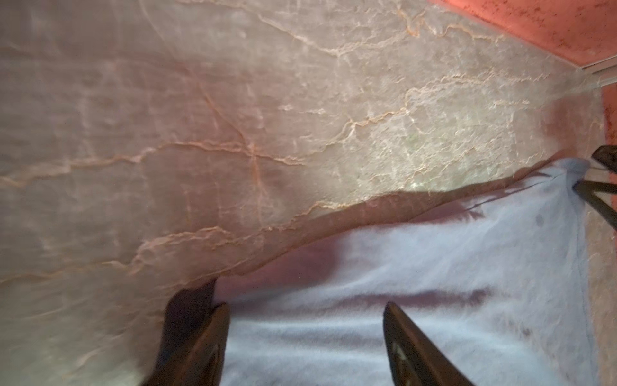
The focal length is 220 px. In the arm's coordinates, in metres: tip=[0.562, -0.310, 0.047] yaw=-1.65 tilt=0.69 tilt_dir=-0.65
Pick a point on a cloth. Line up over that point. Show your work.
Cloth: at (434, 283)
Spot straight below the gripper: (285, 298)
Error right in the picture ≈ 0.116 m
Error up in the picture ≈ -0.007 m, after correcting for the viewing angle (in raw pixels, the point is above the landing spot)
Picture right, in the arm's axes = (cos(yaw), sin(yaw)) = (cos(-1.65), sin(-1.65)) = (-0.079, -0.997)
Picture up, in the arm's axes = (-sin(yaw), cos(yaw)) = (0.997, -0.079)
Move = error right × picture right + error up × picture up = 0.116 × (-0.079, -0.997) + (-0.007) × (0.997, -0.079) = (-0.016, -0.115) m
Goal = tip + move = (0.562, -0.310) + (-0.016, -0.115) = (0.546, -0.425) m
Length of the move = √((-0.016)² + (-0.115)²) = 0.116 m
Lined up already (within 0.02 m)? 0.116 ≥ 0.02, so no
